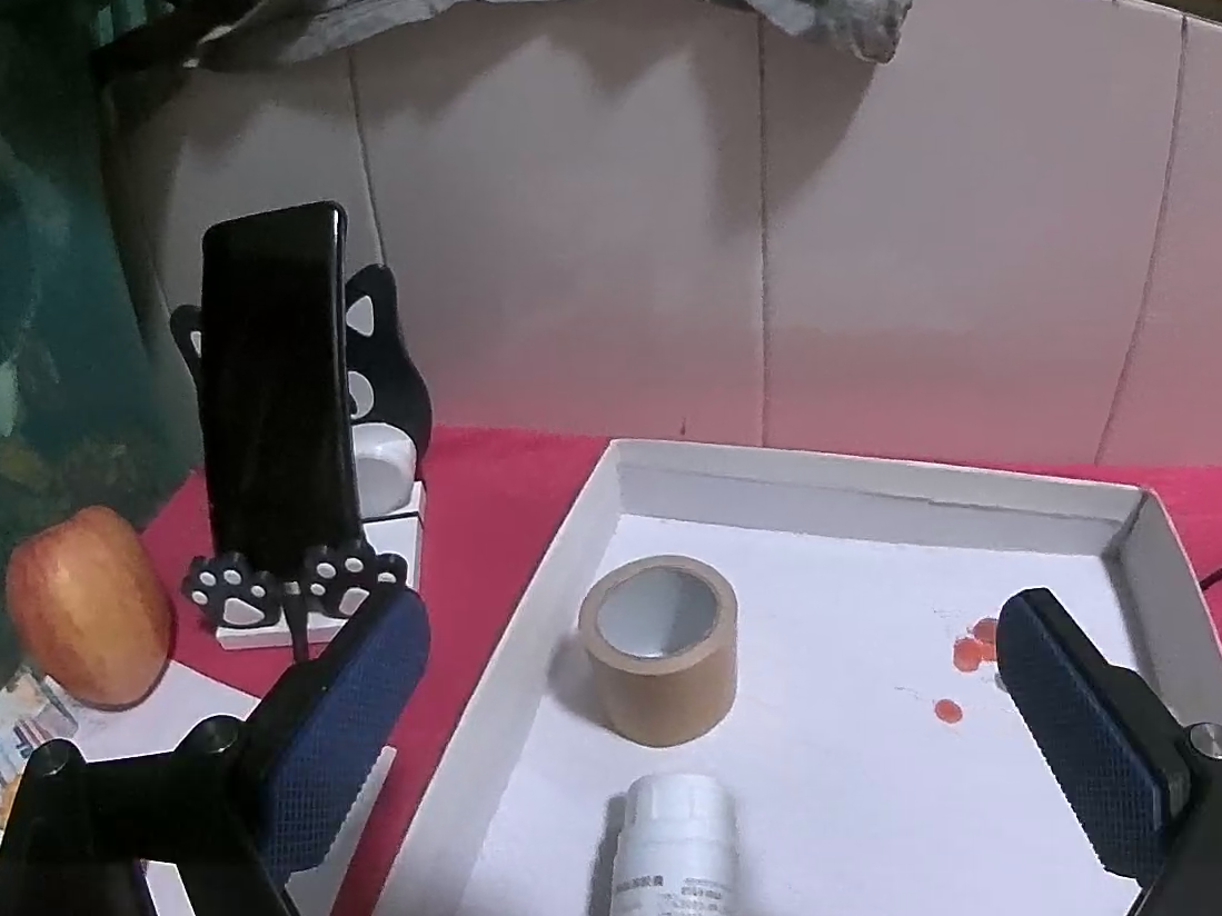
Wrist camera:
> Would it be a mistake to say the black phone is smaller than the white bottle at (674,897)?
yes
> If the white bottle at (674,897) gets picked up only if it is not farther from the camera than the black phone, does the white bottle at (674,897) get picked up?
yes
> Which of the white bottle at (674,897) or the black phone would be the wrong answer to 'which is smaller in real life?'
the black phone
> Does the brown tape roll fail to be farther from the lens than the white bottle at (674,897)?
no
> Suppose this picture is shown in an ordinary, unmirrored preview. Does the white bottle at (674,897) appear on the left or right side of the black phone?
right
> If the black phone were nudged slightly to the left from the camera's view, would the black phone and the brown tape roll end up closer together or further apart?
further apart
